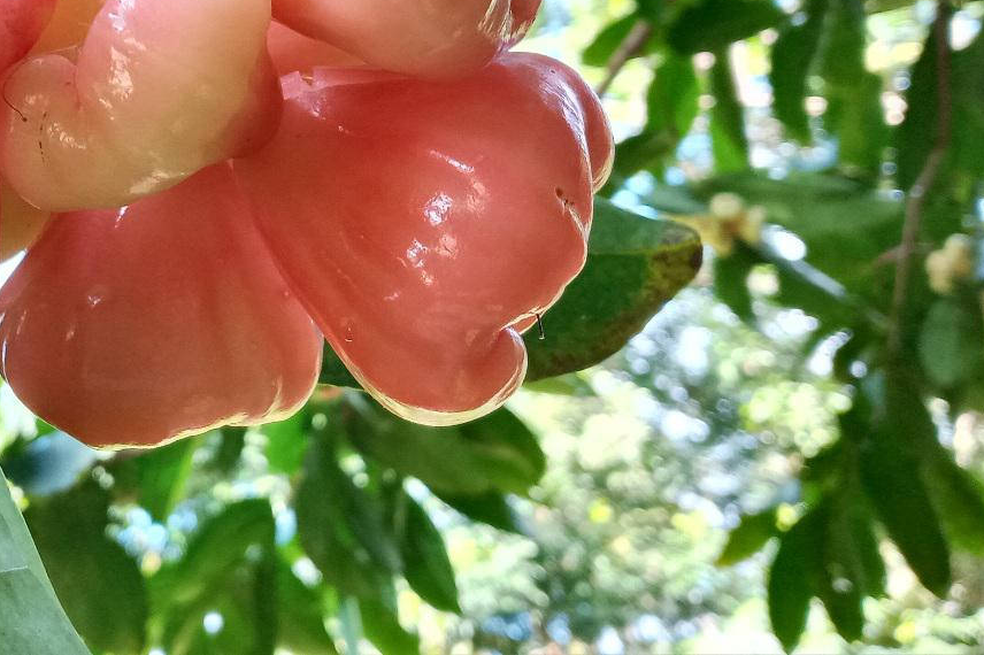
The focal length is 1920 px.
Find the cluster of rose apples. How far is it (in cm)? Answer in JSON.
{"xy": [95, 123], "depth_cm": 23.7}
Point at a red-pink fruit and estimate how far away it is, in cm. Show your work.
Location: (431, 218)
Endpoints: (382, 399), (469, 76)
Span in pixels = √((469 − 382)² + (399 − 76)²) = 335 px
Physical span ≈ 4.5 cm
Depth = focal length × physical span / span in pixels = 1920 × 4.5 / 335 = 25.8 cm
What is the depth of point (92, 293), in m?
0.277
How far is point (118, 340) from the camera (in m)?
0.277
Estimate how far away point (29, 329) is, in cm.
28.1
